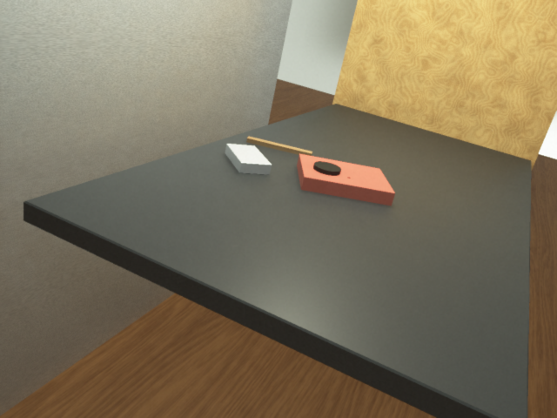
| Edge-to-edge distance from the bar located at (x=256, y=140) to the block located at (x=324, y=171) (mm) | 68 millimetres |
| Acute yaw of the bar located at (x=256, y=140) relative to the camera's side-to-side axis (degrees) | 9° |
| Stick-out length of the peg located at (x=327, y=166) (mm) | 8 millimetres |
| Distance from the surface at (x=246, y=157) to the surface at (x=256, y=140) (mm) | 161 millimetres |
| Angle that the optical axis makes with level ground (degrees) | 23° |
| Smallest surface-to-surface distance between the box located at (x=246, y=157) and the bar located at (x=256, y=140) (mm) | 79 millimetres |
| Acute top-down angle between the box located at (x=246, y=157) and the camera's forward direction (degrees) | 25° |
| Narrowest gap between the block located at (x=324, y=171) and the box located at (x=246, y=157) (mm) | 55 millimetres |
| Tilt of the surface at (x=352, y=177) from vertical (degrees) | 90° |
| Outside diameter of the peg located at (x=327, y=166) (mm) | 51 millimetres |
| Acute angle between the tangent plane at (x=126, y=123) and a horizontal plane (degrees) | 90° |
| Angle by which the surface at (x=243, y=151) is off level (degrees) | 0° |
